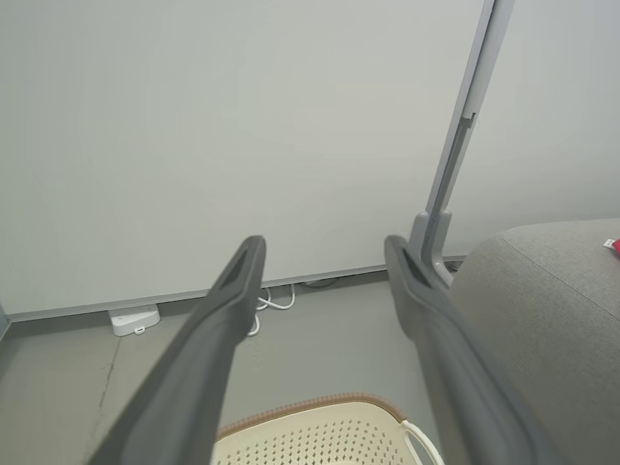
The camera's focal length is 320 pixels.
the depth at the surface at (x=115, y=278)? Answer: 67.0 centimeters
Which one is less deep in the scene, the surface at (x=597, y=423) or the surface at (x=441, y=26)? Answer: The surface at (x=597, y=423)
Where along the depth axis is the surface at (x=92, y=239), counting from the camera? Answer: 61.5 centimeters
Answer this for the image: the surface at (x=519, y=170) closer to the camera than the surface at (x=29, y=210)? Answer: No
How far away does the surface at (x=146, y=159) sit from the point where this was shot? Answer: 57.0 centimeters
